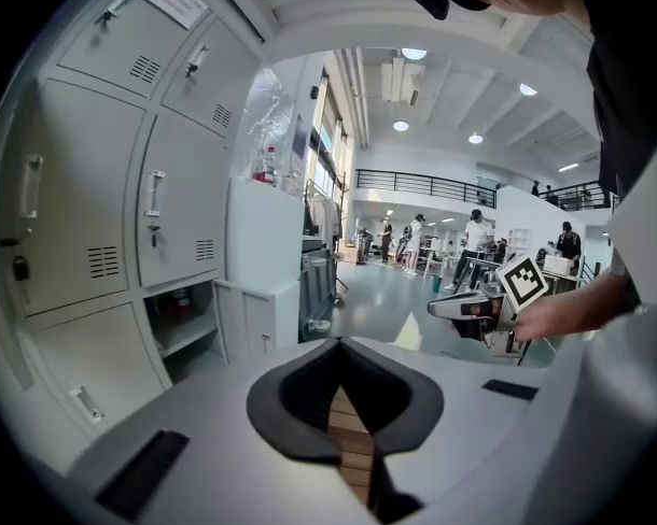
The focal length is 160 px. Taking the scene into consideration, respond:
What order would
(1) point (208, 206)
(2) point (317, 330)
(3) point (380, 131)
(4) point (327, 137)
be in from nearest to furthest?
(1) point (208, 206)
(2) point (317, 330)
(4) point (327, 137)
(3) point (380, 131)

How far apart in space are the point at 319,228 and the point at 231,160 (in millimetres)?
2119

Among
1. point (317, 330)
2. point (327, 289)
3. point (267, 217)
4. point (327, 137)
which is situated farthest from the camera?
point (327, 137)

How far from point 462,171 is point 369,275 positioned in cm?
513.3

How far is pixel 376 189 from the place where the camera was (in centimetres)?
518.2

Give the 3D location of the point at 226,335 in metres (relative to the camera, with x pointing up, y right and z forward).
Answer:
(-0.282, -0.395, 0.545)

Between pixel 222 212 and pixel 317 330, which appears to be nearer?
pixel 222 212

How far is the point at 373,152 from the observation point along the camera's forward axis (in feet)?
16.890

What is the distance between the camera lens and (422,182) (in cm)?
473.4

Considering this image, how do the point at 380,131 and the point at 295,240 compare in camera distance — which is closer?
the point at 295,240

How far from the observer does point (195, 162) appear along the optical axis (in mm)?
350

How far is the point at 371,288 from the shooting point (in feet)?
8.620

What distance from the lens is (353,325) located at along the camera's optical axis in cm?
147.8

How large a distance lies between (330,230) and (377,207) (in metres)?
3.467

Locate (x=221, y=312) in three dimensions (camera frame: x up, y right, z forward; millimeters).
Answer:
(-186, -397, 530)

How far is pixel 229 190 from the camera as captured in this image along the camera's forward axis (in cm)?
51.0

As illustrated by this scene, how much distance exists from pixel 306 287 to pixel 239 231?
799 millimetres

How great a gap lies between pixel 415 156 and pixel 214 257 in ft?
21.828

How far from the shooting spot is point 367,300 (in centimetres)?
211.6

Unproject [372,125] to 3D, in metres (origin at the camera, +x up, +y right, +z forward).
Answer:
(5.230, 1.616, 4.936)

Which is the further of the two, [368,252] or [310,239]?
[368,252]

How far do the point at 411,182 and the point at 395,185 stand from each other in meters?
0.581

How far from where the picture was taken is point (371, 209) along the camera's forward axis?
5377 mm
